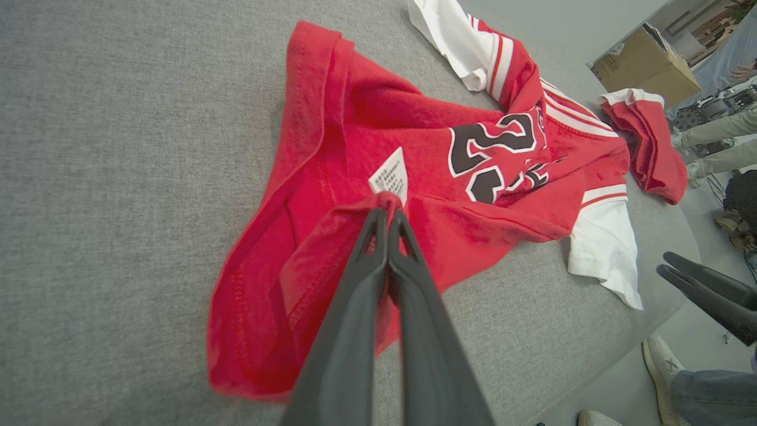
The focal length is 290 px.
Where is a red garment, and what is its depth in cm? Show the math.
Position in the image: (631, 105)
Edges: (626, 89), (677, 203)
Size in the image = sqrt((677 - 626)^2 + (203 - 89)^2) = 125 px
Actual size ≈ 17.0 cm
Distance = focal length * actual size / size in the image = 290 * 17.0 / 125 = 39.4 cm
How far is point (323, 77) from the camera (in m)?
0.117
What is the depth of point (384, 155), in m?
0.167
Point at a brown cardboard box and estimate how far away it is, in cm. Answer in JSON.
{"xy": [650, 68], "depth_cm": 90.8}
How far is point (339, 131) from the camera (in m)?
0.131
